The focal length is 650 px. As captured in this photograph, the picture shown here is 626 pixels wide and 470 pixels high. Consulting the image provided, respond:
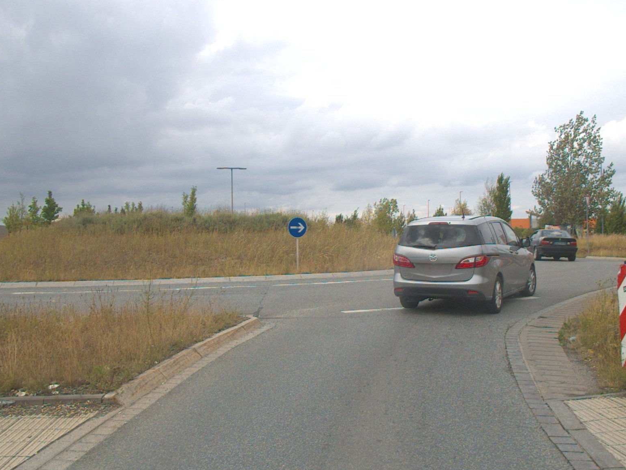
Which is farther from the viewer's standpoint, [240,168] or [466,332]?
[240,168]

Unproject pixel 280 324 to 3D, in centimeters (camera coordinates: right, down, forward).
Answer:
(-50, 130, 1004)

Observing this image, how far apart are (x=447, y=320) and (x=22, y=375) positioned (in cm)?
637

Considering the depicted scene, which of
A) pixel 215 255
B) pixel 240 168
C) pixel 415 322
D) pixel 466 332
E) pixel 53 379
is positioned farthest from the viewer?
pixel 240 168

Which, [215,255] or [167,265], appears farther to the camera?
[215,255]

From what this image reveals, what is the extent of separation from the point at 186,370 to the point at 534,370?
3.75 m

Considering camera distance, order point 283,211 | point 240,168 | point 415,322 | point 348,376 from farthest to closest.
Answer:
1. point 240,168
2. point 283,211
3. point 415,322
4. point 348,376

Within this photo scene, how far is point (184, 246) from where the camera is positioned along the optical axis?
21450mm

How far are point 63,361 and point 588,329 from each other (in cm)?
684

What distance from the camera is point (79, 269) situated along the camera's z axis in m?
19.8

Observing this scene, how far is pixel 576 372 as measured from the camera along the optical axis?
694 cm

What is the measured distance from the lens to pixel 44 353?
263 inches

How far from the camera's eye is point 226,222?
25.1 metres

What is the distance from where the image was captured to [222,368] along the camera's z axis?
7108 millimetres

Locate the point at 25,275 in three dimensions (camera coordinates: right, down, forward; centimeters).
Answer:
(-794, 107, 1793)

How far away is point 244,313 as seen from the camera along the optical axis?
11317 mm

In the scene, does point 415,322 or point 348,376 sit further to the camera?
point 415,322

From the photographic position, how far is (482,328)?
32.1 feet

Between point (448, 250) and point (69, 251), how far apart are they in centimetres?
1471

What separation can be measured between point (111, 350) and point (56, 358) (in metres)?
0.78

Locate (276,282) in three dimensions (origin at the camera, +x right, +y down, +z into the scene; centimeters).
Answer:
(-96, 118, 1682)

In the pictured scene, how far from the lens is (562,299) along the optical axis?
1284 centimetres

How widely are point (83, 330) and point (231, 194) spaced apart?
48.2 meters
